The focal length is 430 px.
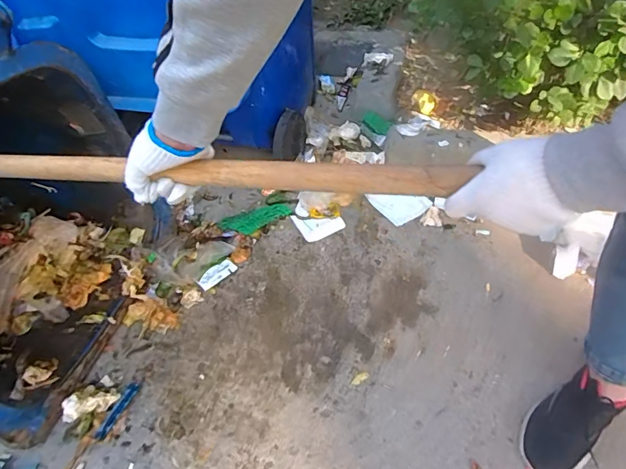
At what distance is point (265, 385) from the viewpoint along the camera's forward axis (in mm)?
926

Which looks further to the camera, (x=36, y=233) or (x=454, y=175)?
(x=36, y=233)

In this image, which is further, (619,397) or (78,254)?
(78,254)

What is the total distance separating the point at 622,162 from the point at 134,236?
107.3 cm

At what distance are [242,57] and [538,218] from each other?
0.304m

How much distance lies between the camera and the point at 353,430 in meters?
0.850

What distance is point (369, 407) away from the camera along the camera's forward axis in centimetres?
87.3

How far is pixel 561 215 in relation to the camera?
1.212 ft

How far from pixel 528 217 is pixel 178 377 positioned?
81.1 centimetres

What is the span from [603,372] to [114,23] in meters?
1.198

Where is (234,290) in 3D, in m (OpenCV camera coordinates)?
(-0.189, 0.129, 1.087)

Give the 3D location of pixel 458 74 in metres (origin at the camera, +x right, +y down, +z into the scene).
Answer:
(0.512, -0.570, 1.462)

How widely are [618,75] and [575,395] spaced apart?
0.695 meters

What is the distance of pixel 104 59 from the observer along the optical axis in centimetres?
99.9

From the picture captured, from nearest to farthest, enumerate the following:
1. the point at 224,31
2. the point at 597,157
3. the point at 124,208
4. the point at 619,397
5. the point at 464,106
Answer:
the point at 597,157 → the point at 224,31 → the point at 619,397 → the point at 124,208 → the point at 464,106

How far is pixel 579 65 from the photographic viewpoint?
0.892 metres

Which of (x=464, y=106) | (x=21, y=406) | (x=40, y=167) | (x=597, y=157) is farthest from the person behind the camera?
(x=464, y=106)

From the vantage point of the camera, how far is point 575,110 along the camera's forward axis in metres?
0.971

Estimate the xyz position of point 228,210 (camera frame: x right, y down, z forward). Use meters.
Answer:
(-0.241, -0.077, 1.256)

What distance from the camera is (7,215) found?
1.174 metres

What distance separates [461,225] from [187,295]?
2.335 feet

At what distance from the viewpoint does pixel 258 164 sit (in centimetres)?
48.9

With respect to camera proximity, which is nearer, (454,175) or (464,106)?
(454,175)
